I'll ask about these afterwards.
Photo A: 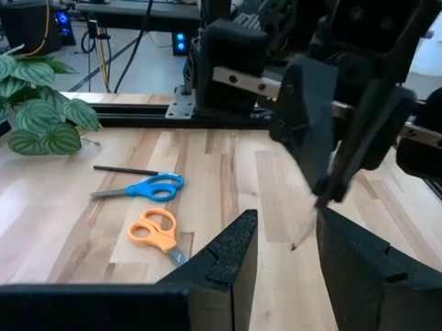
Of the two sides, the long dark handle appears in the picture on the left.
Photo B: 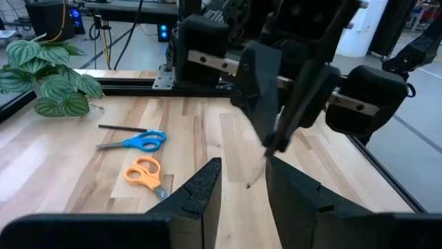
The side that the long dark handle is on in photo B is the left.
